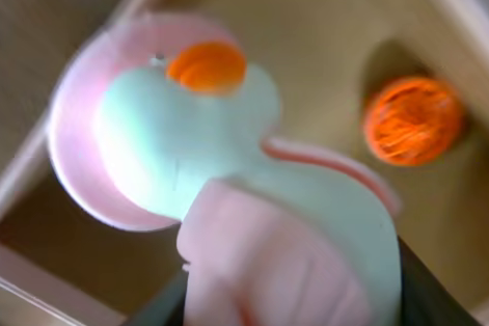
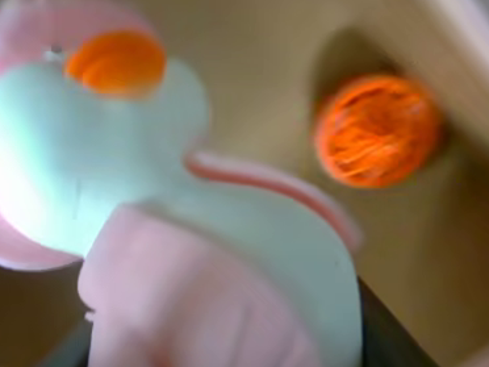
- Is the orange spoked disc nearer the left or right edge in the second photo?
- right
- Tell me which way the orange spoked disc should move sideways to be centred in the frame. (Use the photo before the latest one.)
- left
